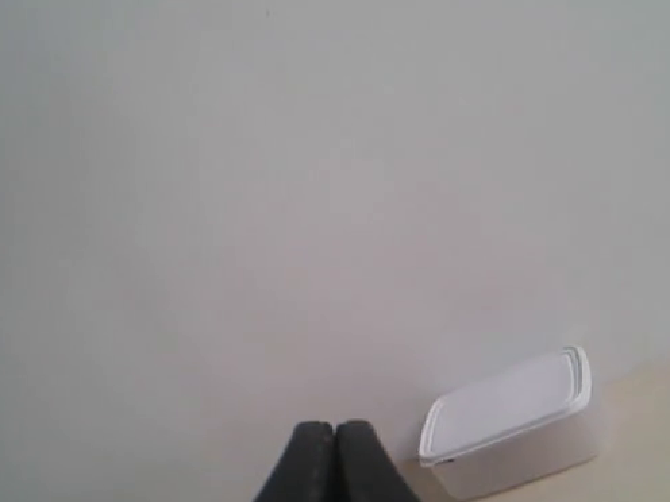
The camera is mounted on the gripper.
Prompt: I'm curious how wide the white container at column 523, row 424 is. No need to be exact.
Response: 18 centimetres

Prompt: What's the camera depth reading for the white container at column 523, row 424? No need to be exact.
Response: 64 centimetres

